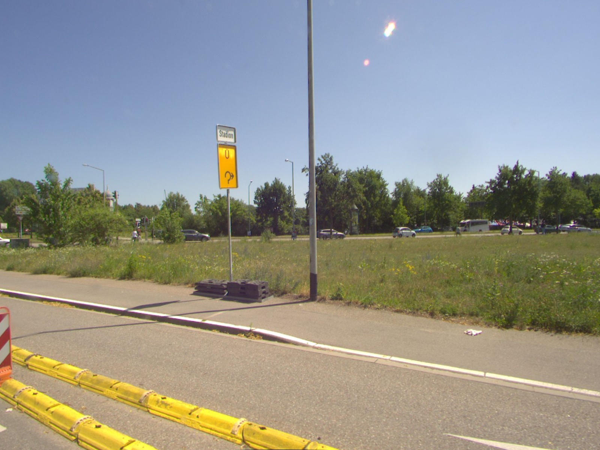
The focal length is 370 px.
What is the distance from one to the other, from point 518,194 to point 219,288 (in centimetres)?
5756

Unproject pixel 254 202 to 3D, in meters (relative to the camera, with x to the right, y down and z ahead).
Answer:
(-8.88, -4.15, 70.87)

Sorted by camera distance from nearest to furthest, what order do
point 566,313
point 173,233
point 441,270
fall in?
point 566,313 < point 441,270 < point 173,233

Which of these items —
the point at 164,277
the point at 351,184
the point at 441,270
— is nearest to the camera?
the point at 164,277

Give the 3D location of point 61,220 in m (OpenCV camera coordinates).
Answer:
(-16.14, -0.32, 24.07)

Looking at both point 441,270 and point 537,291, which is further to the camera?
point 441,270

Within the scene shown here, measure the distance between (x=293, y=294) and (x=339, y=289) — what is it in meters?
1.07

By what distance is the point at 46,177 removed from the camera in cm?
2409

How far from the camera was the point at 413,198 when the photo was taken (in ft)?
261

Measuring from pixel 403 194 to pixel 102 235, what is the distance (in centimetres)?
6435

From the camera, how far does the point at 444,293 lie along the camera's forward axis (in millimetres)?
7615

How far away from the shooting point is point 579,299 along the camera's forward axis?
618 centimetres

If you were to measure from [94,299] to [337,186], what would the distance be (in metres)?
40.7

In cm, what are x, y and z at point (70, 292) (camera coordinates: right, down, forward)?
(-553, 157, 855)

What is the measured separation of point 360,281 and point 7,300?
27.7 ft

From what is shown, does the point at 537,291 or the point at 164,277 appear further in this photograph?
the point at 164,277

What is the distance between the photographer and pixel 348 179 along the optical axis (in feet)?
149

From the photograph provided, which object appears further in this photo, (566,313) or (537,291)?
(537,291)

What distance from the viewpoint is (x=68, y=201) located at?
2473 centimetres

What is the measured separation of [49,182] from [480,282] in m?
26.0

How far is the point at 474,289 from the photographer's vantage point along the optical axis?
780cm

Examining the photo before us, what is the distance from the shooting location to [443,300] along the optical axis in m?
6.96

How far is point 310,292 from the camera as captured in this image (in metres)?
7.68
